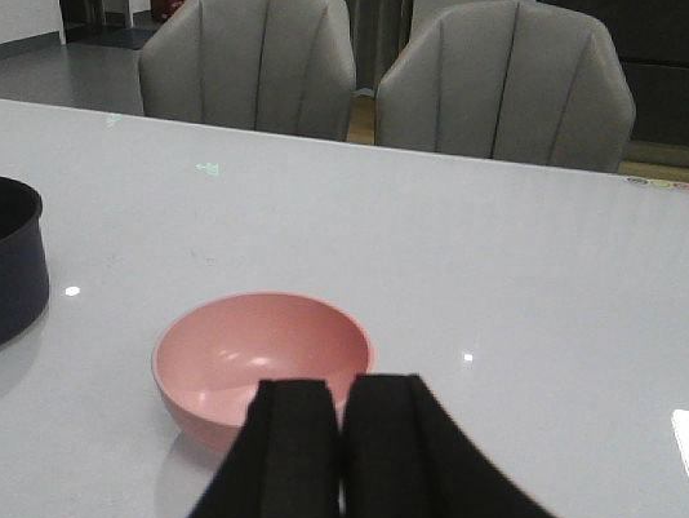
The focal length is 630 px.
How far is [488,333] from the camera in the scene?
522mm

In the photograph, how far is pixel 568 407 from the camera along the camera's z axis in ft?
1.477

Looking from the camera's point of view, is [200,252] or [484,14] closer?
[200,252]

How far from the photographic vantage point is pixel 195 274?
0.573m

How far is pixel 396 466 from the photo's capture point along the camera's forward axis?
84 mm

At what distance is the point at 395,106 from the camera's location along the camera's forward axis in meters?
1.237

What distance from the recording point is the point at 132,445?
0.391 m

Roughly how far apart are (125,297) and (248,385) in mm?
170

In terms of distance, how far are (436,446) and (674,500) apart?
36.5 centimetres

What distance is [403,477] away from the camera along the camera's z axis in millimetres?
83

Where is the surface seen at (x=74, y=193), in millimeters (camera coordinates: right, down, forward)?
(-307, -75, 714)

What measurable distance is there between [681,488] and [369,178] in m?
0.510

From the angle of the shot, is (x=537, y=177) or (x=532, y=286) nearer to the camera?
(x=532, y=286)

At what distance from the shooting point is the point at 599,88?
3.822 feet

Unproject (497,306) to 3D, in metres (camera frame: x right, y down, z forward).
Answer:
(0.134, 0.042, 0.561)

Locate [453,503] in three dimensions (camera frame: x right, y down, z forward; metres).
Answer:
(0.013, 0.029, 0.077)

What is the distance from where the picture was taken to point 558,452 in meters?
0.412

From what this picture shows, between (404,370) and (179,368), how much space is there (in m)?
0.165

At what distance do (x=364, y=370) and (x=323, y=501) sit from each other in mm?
309

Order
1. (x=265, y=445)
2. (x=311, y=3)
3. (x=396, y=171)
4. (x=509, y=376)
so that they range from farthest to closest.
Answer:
(x=311, y=3)
(x=396, y=171)
(x=509, y=376)
(x=265, y=445)

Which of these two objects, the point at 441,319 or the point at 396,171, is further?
the point at 396,171

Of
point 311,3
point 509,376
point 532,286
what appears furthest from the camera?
point 311,3

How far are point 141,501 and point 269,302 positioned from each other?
14.9 cm
